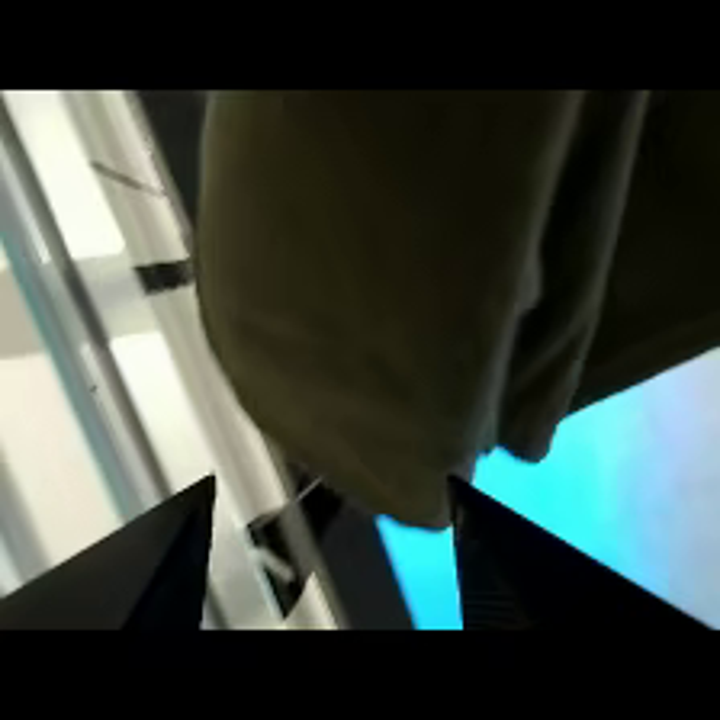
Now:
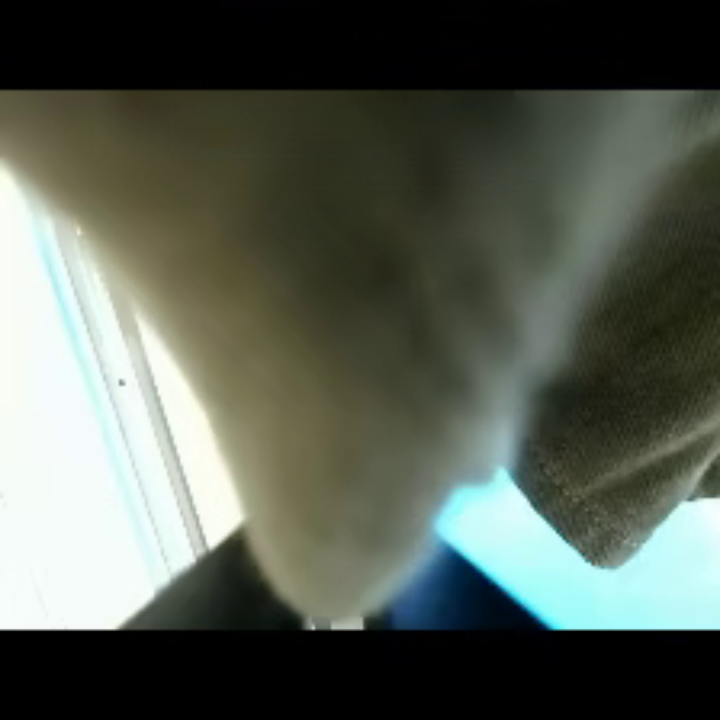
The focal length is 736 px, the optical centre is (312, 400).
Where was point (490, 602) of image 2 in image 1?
on the gripper
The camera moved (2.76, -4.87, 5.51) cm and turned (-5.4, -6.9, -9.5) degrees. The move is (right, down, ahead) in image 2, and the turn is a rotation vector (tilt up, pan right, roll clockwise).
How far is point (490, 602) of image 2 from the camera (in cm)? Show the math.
Same point in image 1: it moves with the camera, so can't triangulate
Depth by eye ~ 13.6 cm
